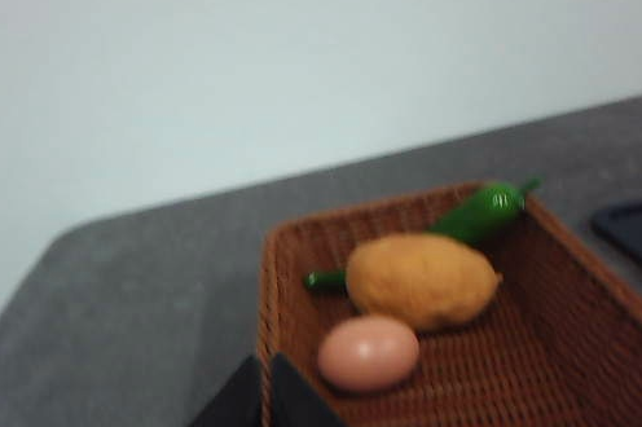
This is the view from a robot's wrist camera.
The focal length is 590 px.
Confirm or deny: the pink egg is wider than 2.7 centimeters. yep
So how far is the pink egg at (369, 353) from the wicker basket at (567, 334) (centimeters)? 11.2 centimeters
